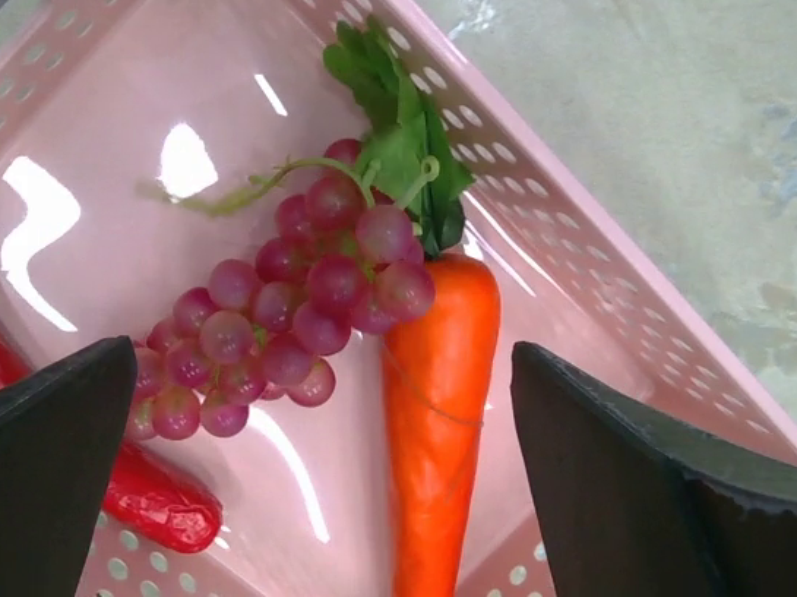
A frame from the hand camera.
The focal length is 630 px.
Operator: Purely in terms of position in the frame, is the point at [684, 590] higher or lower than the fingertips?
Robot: lower
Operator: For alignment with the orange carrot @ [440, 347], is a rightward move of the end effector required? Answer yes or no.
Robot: yes
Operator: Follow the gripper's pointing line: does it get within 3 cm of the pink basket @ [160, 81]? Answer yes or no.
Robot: no
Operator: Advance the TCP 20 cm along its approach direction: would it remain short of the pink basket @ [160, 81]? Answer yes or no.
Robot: no
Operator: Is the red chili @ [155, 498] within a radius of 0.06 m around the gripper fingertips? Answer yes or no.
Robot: no
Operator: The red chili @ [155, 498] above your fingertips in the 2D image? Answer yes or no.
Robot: no
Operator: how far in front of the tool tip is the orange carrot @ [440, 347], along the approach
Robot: about 4 cm
